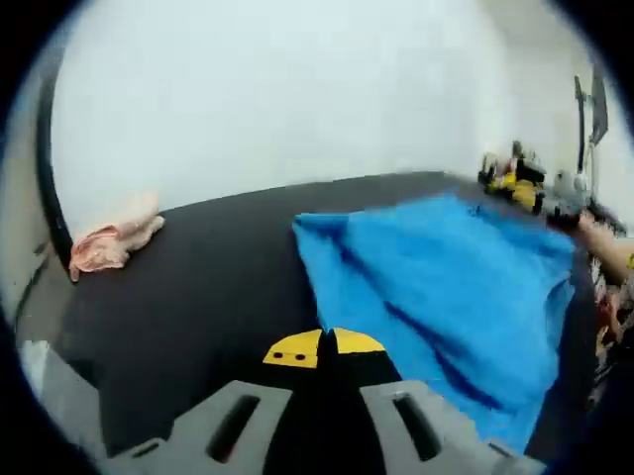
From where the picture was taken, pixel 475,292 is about 14.6 cm away.
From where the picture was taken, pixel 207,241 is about 27.4 cm away.
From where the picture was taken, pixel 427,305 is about 14.8 cm away.
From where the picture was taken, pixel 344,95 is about 47.3 cm away.
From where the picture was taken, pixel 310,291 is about 18.8 cm away.
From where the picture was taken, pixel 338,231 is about 24.5 cm away.
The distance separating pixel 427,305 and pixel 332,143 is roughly 49.5 cm.
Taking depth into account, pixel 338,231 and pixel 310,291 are 8.6 cm apart.
